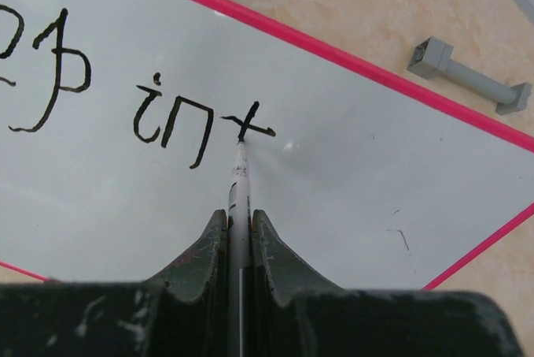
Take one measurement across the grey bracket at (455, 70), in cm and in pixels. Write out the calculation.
Actual span ≈ 14.2 cm
Edges: (415, 50), (526, 105)
Apparent span = √((526 − 415)² + (105 − 50)²) = 124 px
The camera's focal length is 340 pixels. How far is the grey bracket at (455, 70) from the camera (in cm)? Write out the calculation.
Depth = focal length × actual span / apparent span = 340 × 14.2 / 124 = 38.9 cm
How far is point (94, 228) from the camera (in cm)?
26.1
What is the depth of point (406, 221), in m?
0.198
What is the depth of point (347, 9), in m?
0.402
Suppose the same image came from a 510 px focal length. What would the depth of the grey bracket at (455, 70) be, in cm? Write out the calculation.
Depth = focal length × actual span / apparent span = 510 × 14.2 / 124 = 58.4 cm
